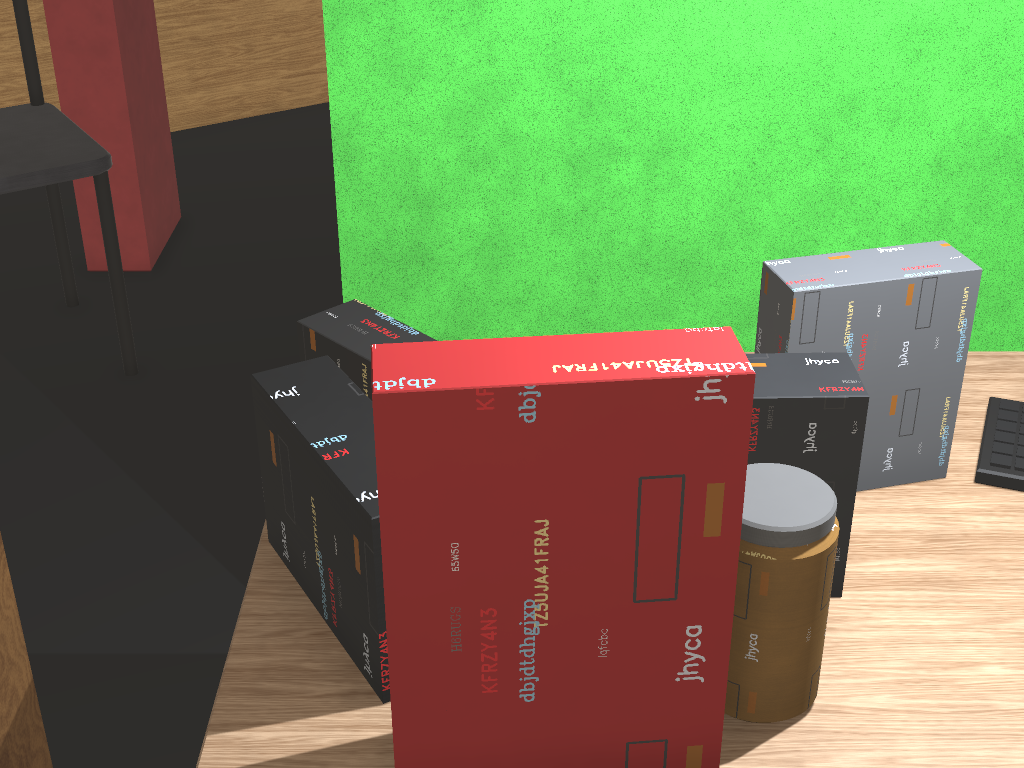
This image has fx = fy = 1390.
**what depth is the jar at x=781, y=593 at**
83.6 cm

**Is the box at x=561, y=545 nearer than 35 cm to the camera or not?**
No

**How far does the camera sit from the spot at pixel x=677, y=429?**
73.4 cm

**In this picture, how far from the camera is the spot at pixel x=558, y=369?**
72.6 cm

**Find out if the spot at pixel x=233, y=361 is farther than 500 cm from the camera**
No

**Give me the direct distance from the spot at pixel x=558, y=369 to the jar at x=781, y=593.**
22.1 cm

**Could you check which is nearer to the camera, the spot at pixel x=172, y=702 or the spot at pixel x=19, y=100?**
The spot at pixel x=172, y=702

